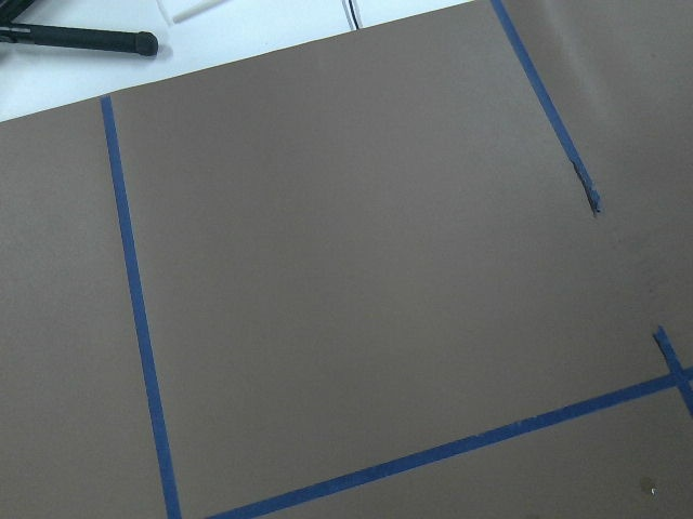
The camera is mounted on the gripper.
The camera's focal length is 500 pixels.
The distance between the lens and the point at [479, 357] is 40.3 centimetres.
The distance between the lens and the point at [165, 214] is 44.9 centimetres.
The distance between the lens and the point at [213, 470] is 38.4 centimetres.
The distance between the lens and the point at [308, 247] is 43.6 centimetres.
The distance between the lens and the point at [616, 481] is 37.3 centimetres.
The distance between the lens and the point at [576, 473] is 37.5 centimetres.
